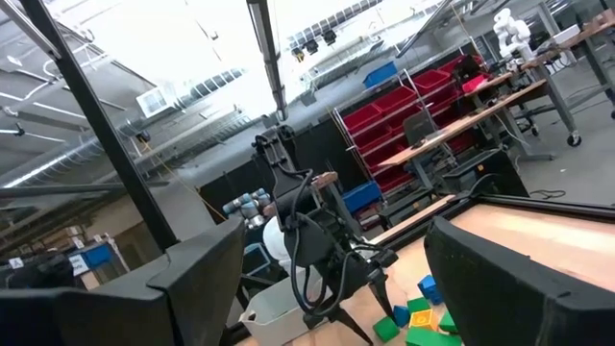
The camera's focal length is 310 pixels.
Where does the orange block near (424, 320) sit relative to the end effector, in its frame, along all three axes?
A. 6.0 in right / 11.5 in down / 9.5 in forward B. 6.0 in left / 11.5 in up / 9.5 in forward C. 6.0 in left / 11.5 in down / 9.5 in forward D. 6.0 in right / 11.5 in up / 9.5 in forward
A
Checking alignment with the small green block near (385, 328): does the arm go left or right?
A. right B. left
A
how far is the small green block near (385, 328) in front of gripper along the direction its pointing
A. 18.8 in B. 33.4 in C. 10.6 in
C
